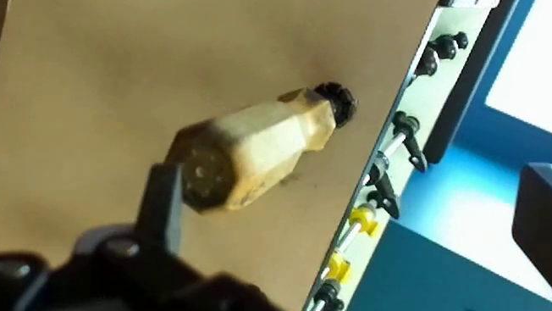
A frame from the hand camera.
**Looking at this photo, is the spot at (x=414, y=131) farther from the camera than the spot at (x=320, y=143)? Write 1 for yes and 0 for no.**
1

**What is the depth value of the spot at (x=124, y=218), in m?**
0.468 m

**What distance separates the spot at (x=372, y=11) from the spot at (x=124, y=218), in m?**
0.239 m

